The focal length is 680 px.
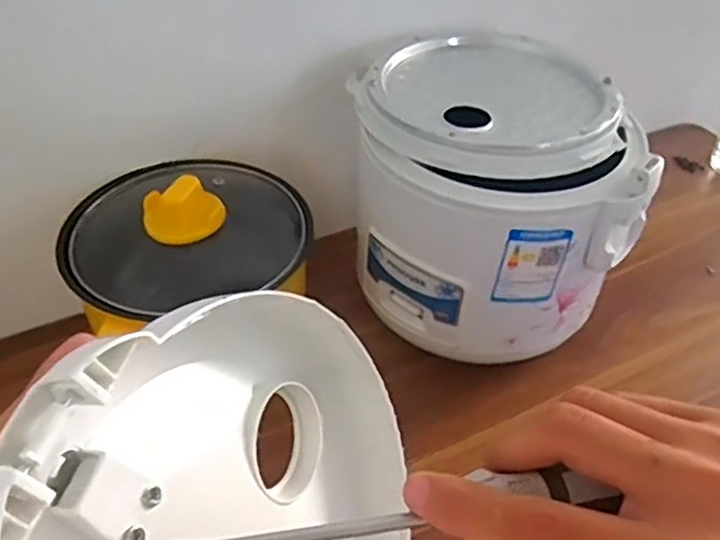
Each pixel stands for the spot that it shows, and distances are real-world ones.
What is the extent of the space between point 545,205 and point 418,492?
267 mm

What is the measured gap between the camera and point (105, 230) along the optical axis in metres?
0.511

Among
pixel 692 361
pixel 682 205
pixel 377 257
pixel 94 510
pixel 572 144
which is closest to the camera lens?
pixel 94 510

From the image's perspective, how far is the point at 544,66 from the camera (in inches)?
22.01

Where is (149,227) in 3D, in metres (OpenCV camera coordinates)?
(-0.142, -0.028, 0.457)

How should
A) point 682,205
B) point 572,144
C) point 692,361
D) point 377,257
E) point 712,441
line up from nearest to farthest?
point 712,441
point 572,144
point 377,257
point 692,361
point 682,205

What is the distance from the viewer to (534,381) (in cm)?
55.3

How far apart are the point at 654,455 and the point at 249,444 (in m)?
0.141

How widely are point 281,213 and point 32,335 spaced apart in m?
0.228

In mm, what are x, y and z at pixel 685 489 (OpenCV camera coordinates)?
(96, 65, 200)

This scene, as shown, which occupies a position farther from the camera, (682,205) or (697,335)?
(682,205)

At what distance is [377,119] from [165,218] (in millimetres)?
162

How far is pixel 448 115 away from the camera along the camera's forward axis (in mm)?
474

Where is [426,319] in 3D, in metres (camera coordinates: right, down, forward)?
(0.050, 0.038, 0.518)

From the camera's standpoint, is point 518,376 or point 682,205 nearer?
point 518,376

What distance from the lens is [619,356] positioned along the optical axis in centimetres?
57.0

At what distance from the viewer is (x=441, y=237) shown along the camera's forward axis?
455 mm

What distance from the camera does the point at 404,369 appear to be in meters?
0.547

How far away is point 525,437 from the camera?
0.220 meters

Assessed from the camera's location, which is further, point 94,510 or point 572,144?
point 572,144

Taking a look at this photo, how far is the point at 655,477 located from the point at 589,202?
0.263 metres

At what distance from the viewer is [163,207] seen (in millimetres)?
454

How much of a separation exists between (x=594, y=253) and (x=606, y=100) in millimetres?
121
